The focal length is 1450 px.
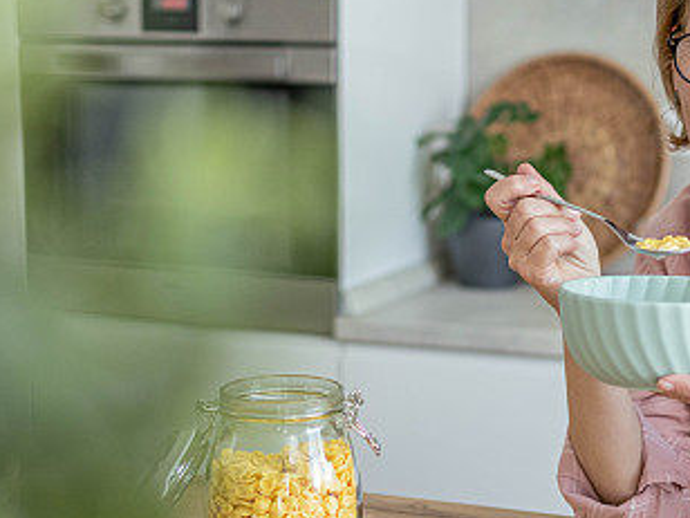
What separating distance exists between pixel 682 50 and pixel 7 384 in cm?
129

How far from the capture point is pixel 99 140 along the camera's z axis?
0.29 metres

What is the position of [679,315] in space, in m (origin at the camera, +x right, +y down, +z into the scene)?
(0.23, 0.04, 1.00)

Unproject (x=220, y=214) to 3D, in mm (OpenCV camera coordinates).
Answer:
(-22, -8, 267)

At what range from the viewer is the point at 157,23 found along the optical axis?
102 inches

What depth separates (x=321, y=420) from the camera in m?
0.99

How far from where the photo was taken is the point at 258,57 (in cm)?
252

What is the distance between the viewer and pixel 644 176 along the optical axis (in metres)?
2.88

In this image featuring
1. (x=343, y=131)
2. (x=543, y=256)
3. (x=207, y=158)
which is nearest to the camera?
(x=207, y=158)

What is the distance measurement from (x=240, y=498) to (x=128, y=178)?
29.9 inches

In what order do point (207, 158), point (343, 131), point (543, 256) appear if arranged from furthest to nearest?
point (343, 131)
point (543, 256)
point (207, 158)

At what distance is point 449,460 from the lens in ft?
8.24

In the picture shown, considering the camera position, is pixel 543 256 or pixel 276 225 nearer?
pixel 276 225

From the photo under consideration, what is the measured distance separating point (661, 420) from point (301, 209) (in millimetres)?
1271

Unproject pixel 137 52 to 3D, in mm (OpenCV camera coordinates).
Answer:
(-358, -356, 2562)

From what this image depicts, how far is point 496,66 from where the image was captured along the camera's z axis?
3.09 m

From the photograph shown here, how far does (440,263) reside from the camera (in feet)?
9.73

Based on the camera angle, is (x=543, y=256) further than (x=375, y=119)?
No

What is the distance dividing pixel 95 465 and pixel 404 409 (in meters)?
2.27

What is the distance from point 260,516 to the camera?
101cm

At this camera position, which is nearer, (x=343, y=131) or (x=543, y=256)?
(x=543, y=256)

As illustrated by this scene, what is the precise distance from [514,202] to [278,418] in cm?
46

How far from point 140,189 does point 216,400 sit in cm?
5
